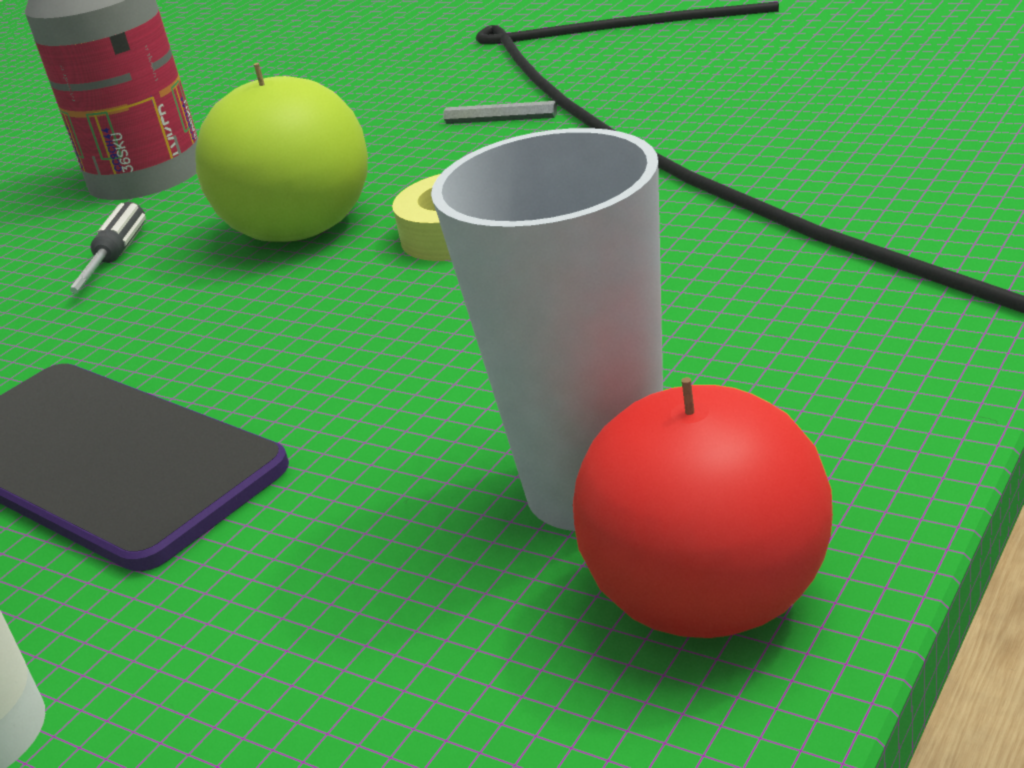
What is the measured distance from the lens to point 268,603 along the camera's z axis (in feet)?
1.393

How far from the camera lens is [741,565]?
0.343 meters

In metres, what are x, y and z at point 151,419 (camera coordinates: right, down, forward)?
(-0.137, 0.013, 0.516)

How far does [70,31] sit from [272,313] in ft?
0.692

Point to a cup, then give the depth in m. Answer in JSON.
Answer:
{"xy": [559, 290], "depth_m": 0.374}

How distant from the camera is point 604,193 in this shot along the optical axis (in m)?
0.416

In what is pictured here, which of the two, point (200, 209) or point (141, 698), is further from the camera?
point (200, 209)

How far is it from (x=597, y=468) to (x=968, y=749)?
1.084 metres

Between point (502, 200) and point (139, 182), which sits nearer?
point (502, 200)

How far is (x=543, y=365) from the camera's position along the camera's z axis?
39.0cm

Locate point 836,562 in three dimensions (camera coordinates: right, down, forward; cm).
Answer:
(9.5, 5.2, 39.7)

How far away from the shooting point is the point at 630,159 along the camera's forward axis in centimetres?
40.2

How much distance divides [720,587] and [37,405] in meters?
0.313

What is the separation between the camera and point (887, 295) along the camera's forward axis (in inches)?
20.46

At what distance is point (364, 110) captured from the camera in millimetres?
792

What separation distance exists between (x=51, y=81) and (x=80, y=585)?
0.361m

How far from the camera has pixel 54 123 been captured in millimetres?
868

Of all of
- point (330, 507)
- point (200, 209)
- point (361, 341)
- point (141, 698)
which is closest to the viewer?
point (141, 698)
